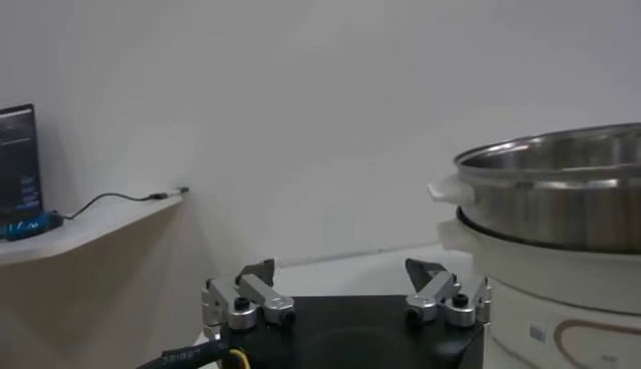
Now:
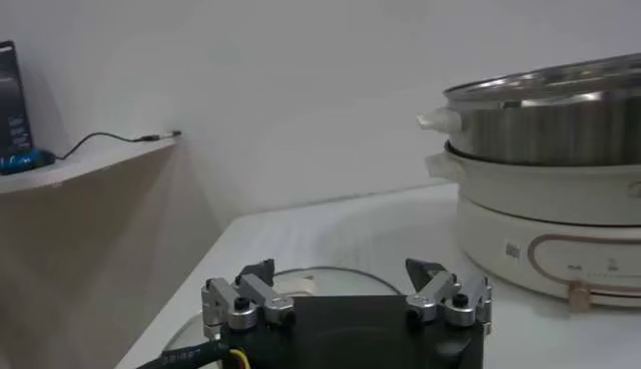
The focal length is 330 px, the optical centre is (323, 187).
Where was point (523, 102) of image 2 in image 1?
[536, 184]
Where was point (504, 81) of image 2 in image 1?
[513, 145]
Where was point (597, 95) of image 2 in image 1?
[613, 183]
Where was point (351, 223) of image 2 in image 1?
[360, 285]
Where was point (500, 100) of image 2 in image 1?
[512, 179]
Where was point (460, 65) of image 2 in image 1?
[464, 124]
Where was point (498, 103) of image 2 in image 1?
[510, 182]
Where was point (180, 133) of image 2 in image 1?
[188, 190]
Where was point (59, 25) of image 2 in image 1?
[78, 90]
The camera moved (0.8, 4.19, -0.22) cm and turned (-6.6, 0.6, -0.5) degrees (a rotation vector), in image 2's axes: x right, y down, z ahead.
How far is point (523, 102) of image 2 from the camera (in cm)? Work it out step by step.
Match in image 1: (536, 184)
Lens distortion: small
Corrected for the turn = (536, 184) rotated by (6.6, -0.6, 0.5) degrees = (533, 148)
Disparity in y = 148 - 102 = 46 px
Pixels from centre = 148 - 187 = -39 px
Depth = (focal length × move down - pixels from centre × move ahead) / disparity = (330 × 4.19 - (-39) × (-0.22)) / 46 = (1382.7 - 8.58) / 46 = 1374.12 / 46 = 29.9 cm
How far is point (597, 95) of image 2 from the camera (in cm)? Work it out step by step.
Match in image 1: (613, 183)
Lens distortion: small
Corrected for the turn = (613, 183) rotated by (6.6, -0.6, 0.5) degrees = (609, 147)
Disparity in y = 147 - 95 = 52 px
Pixels from centre = 147 - 187 = -40 px
Depth = (focal length × move down - pixels from centre × move ahead) / disparity = (330 × 4.19 - (-40) × (-0.22)) / 52 = (1382.7 - 8.8) / 52 = 1373.9 / 52 = 26.4 cm
